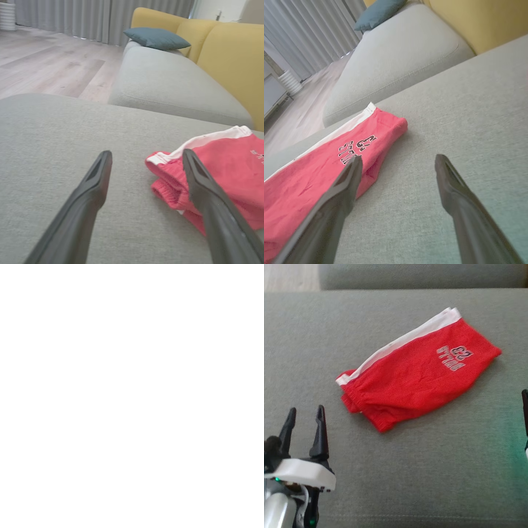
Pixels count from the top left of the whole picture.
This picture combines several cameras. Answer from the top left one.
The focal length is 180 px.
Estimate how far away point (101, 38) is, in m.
3.30
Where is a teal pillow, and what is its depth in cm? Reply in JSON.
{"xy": [155, 39], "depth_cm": 151.1}
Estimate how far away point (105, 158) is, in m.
0.10
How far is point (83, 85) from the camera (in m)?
1.45
